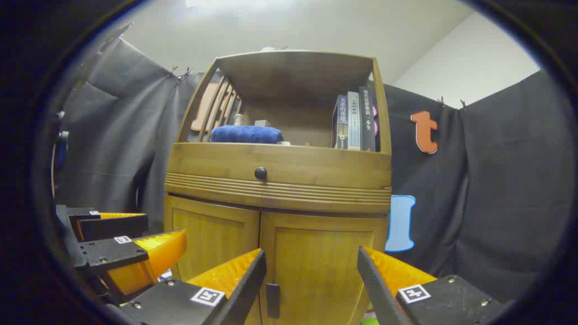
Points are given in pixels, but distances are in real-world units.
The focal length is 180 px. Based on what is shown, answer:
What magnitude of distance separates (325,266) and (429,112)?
1107mm

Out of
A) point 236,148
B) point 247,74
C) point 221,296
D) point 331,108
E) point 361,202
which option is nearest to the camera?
point 221,296

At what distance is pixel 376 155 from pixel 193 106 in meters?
0.54

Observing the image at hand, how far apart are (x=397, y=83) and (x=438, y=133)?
2.23 metres

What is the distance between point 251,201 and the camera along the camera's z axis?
334mm

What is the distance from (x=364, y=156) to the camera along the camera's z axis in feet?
1.14

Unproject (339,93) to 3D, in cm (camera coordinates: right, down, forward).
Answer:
(21.2, -35.4, 71.8)

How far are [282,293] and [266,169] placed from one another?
0.31 meters

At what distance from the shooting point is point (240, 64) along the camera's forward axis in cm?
62.2

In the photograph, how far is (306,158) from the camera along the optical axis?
35.4 cm

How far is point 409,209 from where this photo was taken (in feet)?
2.18

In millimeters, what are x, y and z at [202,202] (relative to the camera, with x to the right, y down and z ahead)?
(-189, 93, 346)

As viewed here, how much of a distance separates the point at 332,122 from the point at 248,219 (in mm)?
604

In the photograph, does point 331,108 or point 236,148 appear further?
point 331,108

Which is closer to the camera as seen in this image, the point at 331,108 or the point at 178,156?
the point at 178,156

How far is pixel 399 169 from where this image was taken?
2.398ft

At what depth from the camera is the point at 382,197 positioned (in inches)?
12.30

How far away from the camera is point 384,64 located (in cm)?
212.8

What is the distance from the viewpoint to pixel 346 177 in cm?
33.3

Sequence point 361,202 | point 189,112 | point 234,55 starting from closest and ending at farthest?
point 361,202 → point 189,112 → point 234,55

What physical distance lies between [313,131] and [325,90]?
21.5 centimetres

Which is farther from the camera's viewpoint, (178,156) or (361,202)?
(178,156)

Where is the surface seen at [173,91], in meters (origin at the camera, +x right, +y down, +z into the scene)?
(-0.740, -0.519, 0.868)
